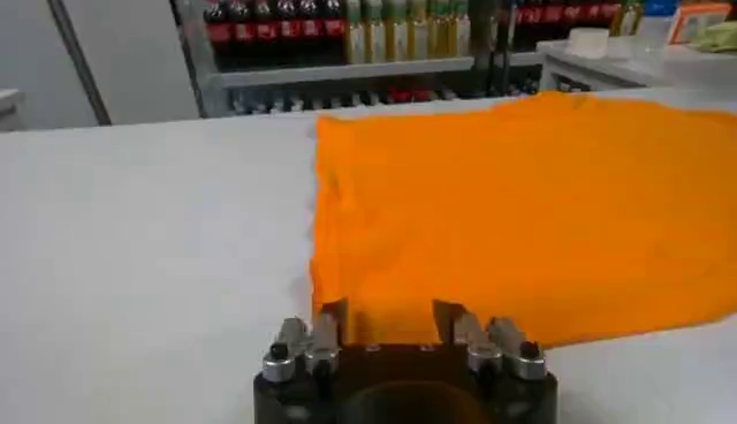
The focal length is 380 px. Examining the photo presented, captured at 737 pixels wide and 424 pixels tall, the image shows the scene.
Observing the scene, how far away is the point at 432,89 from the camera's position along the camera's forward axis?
149.2cm

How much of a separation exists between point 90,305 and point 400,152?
0.342m

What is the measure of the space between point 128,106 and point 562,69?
182.9 centimetres

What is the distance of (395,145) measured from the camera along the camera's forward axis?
0.486m

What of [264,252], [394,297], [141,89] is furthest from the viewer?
[141,89]

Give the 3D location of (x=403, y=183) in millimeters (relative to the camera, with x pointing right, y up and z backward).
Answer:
(35, 35, -401)

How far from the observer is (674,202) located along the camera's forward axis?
0.349m

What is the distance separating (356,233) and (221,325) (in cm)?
12.7

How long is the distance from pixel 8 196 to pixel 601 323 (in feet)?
1.884

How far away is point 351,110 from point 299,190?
26.8cm

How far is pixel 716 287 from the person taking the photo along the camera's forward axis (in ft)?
0.833

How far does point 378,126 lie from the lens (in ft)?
1.784

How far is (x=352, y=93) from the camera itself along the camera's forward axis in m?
1.491

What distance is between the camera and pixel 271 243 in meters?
0.321

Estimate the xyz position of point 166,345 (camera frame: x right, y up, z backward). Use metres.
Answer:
(-0.126, -0.079, -0.234)

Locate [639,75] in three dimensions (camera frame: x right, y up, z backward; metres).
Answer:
(0.574, 0.301, -0.802)

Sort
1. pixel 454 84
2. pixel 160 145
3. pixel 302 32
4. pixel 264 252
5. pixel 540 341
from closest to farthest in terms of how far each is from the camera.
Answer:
pixel 540 341, pixel 264 252, pixel 160 145, pixel 302 32, pixel 454 84

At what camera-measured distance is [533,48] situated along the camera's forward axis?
1309 mm

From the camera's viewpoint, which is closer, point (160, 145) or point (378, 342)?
point (378, 342)

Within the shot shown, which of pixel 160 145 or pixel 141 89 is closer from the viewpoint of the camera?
pixel 160 145

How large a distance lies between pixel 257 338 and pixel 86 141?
50.0cm

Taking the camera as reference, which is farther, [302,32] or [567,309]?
[302,32]

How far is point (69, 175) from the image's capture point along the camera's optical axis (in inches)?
17.85
